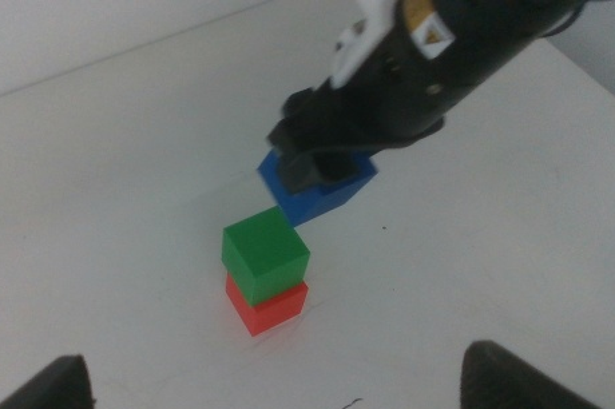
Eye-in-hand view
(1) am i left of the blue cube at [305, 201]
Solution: yep
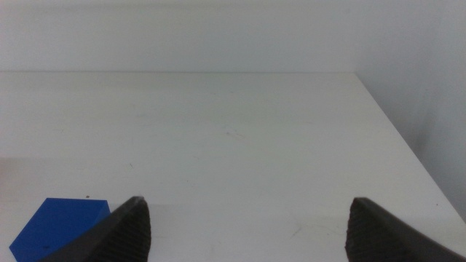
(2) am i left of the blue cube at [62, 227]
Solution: nope
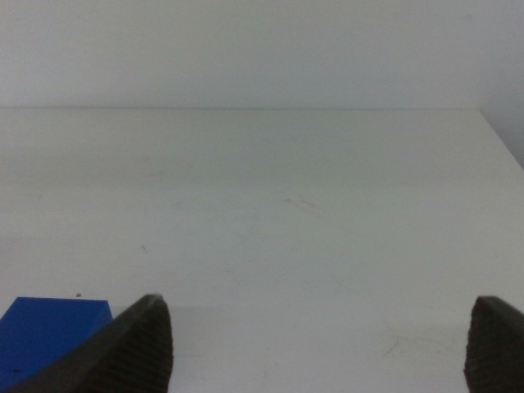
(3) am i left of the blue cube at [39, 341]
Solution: nope
